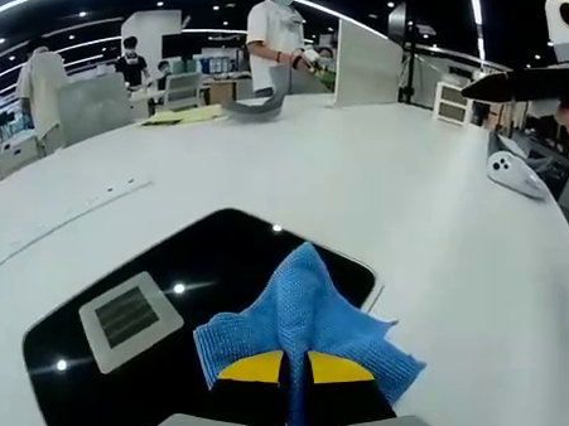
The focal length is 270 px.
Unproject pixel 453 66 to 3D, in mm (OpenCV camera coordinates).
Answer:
(4023, -3676, 4772)

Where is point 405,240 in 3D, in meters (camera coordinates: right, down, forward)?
(0.109, 0.023, 0.221)

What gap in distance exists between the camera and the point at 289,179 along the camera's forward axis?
1.070 feet

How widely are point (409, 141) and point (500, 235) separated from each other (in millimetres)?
367

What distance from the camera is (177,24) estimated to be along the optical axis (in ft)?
15.423

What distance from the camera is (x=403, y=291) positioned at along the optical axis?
0.550 feet

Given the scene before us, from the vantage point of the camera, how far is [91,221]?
245 millimetres

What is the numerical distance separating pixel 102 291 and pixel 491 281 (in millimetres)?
308

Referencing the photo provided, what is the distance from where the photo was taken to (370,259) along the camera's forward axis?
0.650 feet

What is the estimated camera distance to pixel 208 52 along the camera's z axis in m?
5.183

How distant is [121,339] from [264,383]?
10.4 cm

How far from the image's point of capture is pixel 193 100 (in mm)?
2804

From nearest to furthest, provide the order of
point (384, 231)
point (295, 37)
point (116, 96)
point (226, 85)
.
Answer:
point (384, 231)
point (116, 96)
point (295, 37)
point (226, 85)

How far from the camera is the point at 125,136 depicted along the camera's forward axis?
61.4cm

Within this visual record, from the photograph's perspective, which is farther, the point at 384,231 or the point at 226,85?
the point at 226,85

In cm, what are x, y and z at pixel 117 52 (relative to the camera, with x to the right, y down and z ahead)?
(-383.4, -384.6, 445.7)

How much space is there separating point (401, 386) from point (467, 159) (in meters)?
0.557

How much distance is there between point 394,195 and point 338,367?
250 mm

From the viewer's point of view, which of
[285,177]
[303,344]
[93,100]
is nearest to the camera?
[303,344]

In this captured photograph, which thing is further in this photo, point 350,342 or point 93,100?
point 93,100

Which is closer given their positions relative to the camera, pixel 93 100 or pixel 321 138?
pixel 321 138

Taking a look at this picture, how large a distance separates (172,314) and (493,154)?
0.559 m

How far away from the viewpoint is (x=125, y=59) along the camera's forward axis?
2.917m
